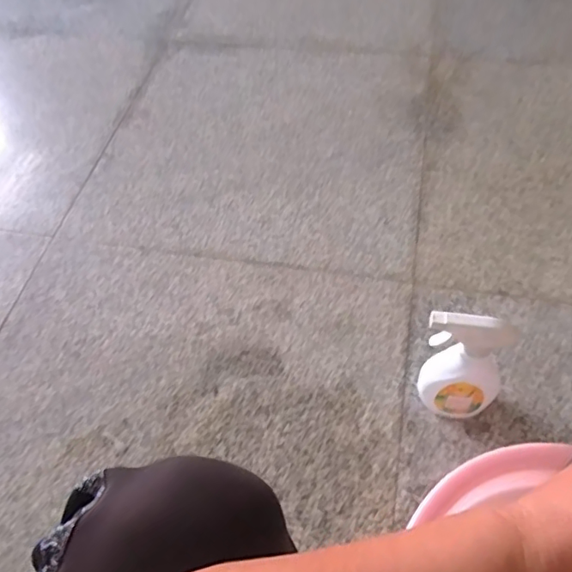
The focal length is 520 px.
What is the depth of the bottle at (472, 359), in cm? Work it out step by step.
Edges: (475, 315), (455, 418)
Real size ~ 12.0 cm
Size in pixels = sqrt((475 - 455)**2 + (418 - 315)**2) = 105 px
Distance from the camera = focal length * real size / size in pixels = 520 * 12.0 / 105 = 59.4 cm
